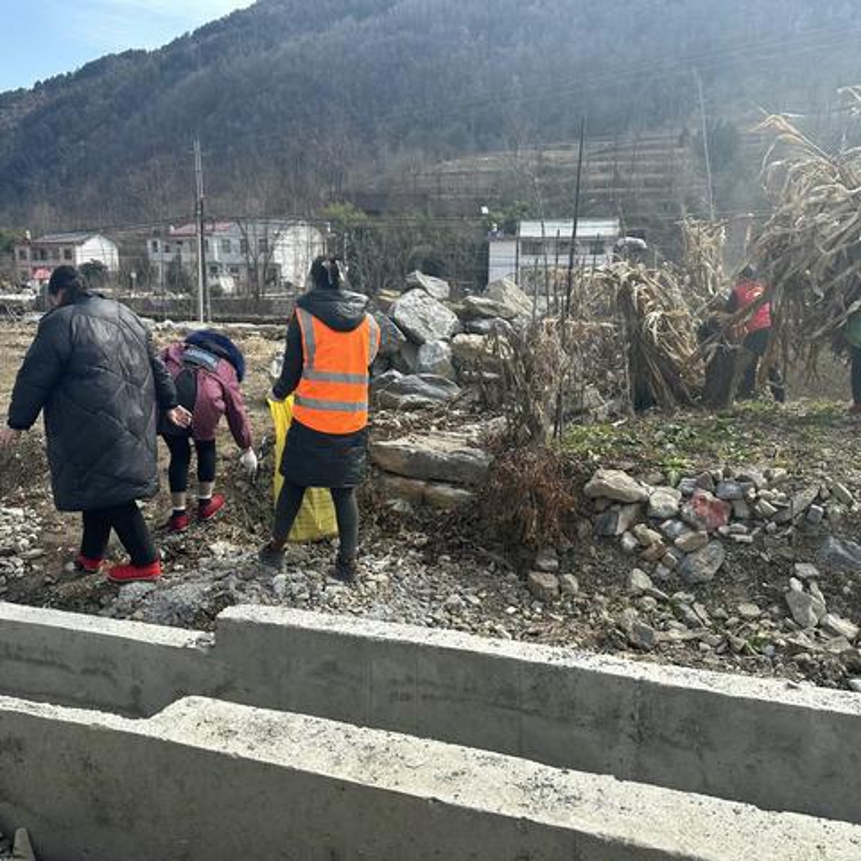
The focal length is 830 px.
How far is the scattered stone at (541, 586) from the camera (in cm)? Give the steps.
Edge pixels: (526, 584), (559, 584)
Physical span ≈ 16.9 cm
Apparent span = 559 − 526 = 33 px
Depth = focal length × physical span ÷ apparent span = 830 × 16.9 ÷ 33 = 425.1 cm
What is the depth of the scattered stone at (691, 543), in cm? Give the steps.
Edge pixels: (674, 546), (708, 535)
Physical span ≈ 18.9 cm
Apparent span = √((708 − 674)² + (546 − 535)²) = 36 px
Depth = focal length × physical span ÷ apparent span = 830 × 18.9 ÷ 36 = 435.7 cm
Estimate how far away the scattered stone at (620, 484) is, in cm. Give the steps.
Edge pixels: (584, 485), (649, 495)
Physical span ≈ 36.7 cm
Apparent span = √((649 − 584)² + (495 − 485)²) = 66 px
Depth = focal length × physical span ÷ apparent span = 830 × 36.7 ÷ 66 = 461.5 cm
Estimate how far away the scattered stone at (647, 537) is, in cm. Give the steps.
Edge pixels: (633, 526), (661, 543)
Physical span ≈ 17.7 cm
Apparent span = √((661 − 633)² + (543 − 526)²) = 33 px
Depth = focal length × physical span ÷ apparent span = 830 × 17.7 ÷ 33 = 445.2 cm
